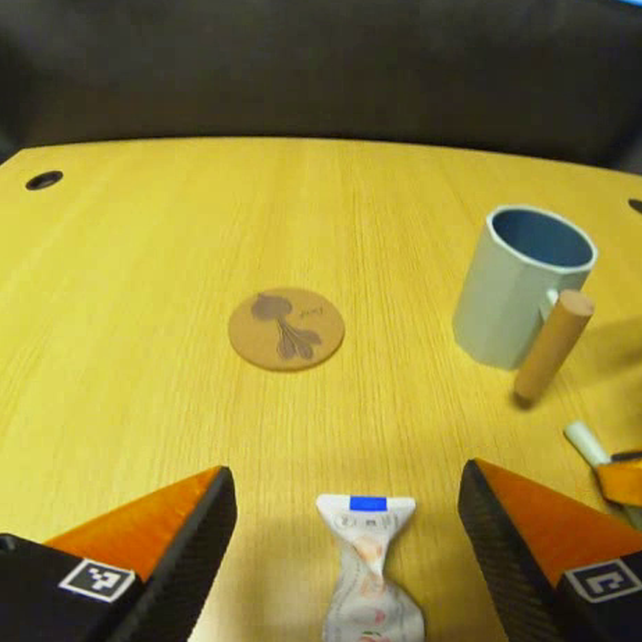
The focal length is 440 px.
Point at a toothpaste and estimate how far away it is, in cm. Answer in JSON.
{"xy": [370, 616], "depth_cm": 13.3}
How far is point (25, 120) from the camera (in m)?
0.488
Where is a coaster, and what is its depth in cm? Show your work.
Location: (285, 328)
Opposite edges: (228, 330), (343, 330)
Size in the image = 343 - 228 = 115 px
Physical size ≈ 7.8 cm
Depth = focal length * physical size / size in the image = 440 * 7.8 / 115 = 29.8 cm
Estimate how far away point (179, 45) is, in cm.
46.1
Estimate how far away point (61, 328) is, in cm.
27.5
